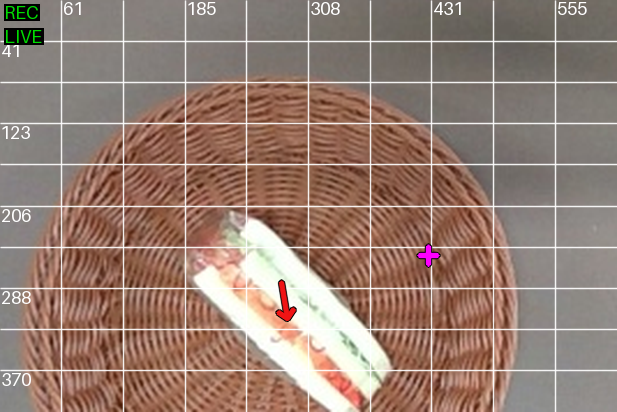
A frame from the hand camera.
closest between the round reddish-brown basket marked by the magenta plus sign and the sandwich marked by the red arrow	the sandwich
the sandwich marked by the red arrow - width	0.052 metres
